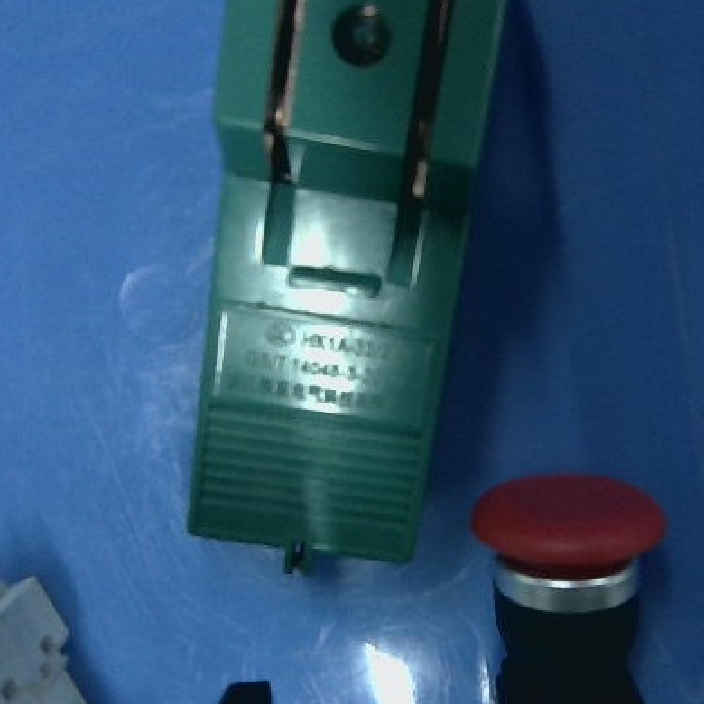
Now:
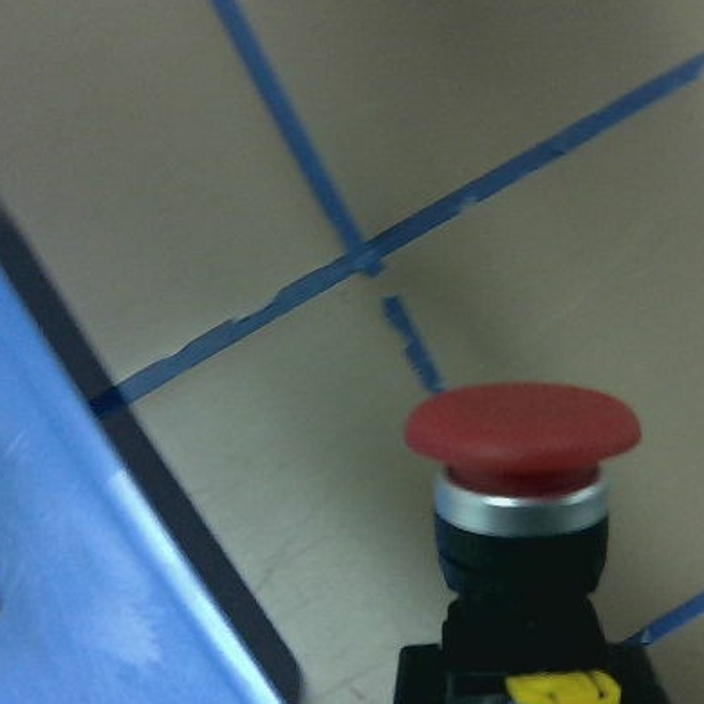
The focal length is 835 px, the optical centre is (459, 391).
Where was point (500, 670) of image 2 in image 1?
moved
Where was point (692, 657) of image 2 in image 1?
out of view
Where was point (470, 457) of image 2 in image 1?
moved
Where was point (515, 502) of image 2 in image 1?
moved
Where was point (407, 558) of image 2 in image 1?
out of view
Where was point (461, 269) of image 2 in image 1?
out of view
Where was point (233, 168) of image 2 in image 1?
out of view
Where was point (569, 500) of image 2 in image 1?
moved
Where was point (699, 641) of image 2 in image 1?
out of view
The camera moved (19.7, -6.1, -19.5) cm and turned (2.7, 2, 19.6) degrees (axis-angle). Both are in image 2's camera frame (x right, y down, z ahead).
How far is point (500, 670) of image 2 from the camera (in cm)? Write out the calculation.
Match in image 1: it moved, so can't triangulate
Depth by eye ≈ 13.6 cm
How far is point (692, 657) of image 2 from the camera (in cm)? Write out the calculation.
Match in image 1: out of view, so can't triangulate
Depth by eye ≈ 43.2 cm
